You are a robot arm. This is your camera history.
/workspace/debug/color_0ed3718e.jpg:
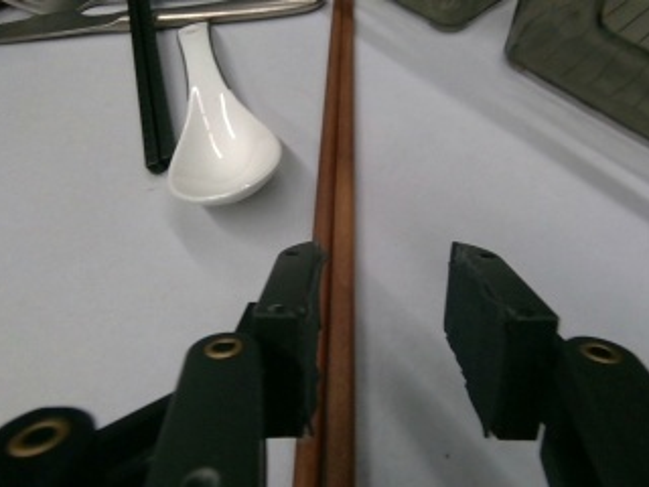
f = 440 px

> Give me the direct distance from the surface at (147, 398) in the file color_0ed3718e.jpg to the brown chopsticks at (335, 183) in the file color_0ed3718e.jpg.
Approximately 0.098 metres.
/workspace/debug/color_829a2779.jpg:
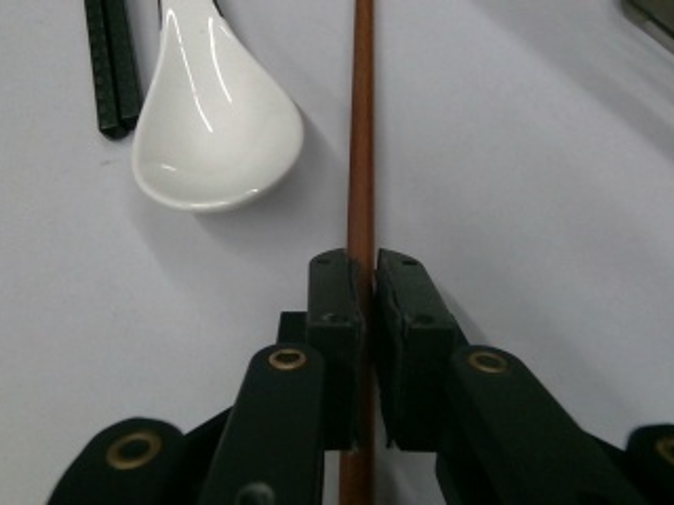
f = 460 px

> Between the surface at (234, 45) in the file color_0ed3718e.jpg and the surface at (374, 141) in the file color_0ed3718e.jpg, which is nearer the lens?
The surface at (374, 141) in the file color_0ed3718e.jpg.
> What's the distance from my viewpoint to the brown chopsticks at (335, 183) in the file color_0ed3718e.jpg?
Approximately 0.169 metres.
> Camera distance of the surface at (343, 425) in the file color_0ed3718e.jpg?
Approximately 0.123 metres.
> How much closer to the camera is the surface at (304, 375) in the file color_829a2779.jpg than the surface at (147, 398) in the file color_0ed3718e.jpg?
0.072 metres.
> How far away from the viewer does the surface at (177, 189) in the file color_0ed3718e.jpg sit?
Approximately 0.153 metres.
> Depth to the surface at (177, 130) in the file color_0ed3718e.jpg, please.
Approximately 0.196 metres.
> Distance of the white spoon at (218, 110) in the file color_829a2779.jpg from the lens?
Approximately 0.120 metres.
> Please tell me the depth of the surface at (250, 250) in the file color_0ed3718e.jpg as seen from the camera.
Approximately 0.160 metres.
